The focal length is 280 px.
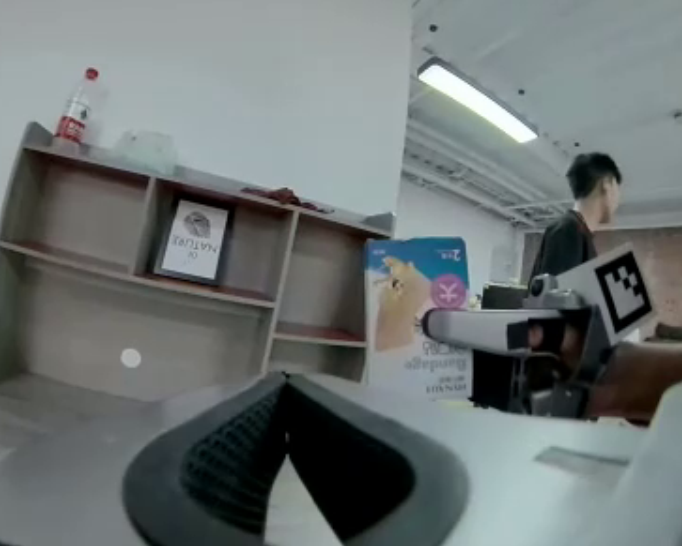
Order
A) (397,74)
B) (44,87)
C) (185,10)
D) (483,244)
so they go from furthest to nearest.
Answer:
(483,244) → (397,74) → (185,10) → (44,87)

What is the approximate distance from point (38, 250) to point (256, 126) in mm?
606

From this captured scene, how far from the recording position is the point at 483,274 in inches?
175.09

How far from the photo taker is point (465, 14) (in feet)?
4.544

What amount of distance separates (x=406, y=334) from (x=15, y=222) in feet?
2.516

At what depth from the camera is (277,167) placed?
69.8cm

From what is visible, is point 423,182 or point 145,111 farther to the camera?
point 423,182

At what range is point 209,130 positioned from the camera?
607mm

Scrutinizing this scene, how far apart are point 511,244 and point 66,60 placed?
5.667 metres

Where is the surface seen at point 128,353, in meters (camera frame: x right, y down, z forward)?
(-0.508, 0.218, 0.571)

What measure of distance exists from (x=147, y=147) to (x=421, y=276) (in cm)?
57.3

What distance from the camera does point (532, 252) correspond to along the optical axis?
4612 mm

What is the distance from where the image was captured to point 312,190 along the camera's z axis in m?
0.749

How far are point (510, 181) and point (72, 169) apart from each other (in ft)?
13.498

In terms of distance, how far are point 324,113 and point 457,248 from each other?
675 millimetres

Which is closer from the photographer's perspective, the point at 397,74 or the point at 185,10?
the point at 185,10

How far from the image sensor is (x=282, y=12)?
2.145 ft

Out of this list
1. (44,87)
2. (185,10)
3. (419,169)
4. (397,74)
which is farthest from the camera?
(419,169)

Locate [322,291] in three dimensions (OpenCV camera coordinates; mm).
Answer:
(-51, 52, 788)

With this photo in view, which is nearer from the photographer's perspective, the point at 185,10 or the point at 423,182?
the point at 185,10

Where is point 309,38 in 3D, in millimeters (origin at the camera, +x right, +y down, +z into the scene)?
(-65, -720, 700)

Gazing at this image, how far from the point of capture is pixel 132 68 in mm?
491

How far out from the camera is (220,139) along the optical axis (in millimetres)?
623
